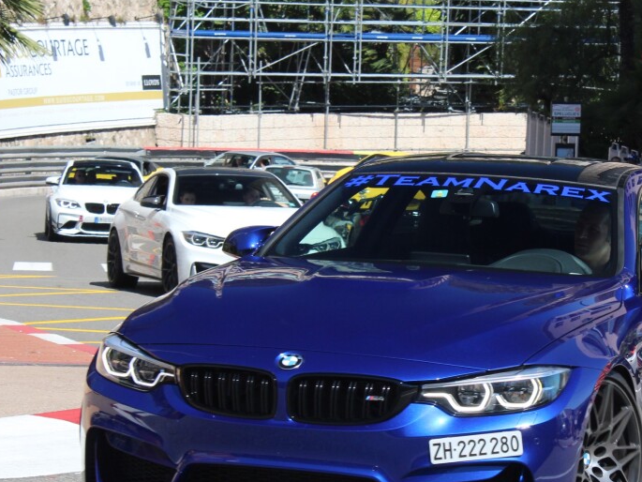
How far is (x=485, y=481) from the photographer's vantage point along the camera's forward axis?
5.76 m

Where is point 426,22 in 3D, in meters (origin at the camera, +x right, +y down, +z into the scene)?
(3.87, -7.99, 61.21)

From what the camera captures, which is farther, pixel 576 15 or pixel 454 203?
pixel 576 15

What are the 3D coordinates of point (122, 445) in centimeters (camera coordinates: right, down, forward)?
(-72, 75, 615)

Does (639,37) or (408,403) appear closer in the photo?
(408,403)

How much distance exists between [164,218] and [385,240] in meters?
12.1

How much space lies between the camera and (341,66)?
61512 mm

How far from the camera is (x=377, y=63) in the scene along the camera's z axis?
6178cm

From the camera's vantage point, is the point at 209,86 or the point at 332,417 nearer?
the point at 332,417

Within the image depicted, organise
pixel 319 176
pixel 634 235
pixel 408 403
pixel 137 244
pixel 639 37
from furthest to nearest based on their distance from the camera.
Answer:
pixel 639 37, pixel 319 176, pixel 137 244, pixel 634 235, pixel 408 403

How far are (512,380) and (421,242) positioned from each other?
1.55 metres

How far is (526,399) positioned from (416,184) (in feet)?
6.11

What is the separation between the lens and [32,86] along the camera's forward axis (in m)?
51.0

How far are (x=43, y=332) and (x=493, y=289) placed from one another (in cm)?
919

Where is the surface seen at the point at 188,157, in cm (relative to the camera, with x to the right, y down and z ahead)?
(-385, -245, 4935)

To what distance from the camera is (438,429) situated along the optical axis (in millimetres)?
5655

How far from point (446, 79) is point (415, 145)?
275 centimetres

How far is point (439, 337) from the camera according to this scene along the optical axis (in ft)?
19.3

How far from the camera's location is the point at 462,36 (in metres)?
60.1

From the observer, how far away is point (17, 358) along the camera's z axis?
40.9ft

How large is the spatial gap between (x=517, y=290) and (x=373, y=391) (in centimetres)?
100

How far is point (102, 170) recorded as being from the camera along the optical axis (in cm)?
3297

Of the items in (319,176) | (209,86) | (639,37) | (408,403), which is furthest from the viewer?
(209,86)
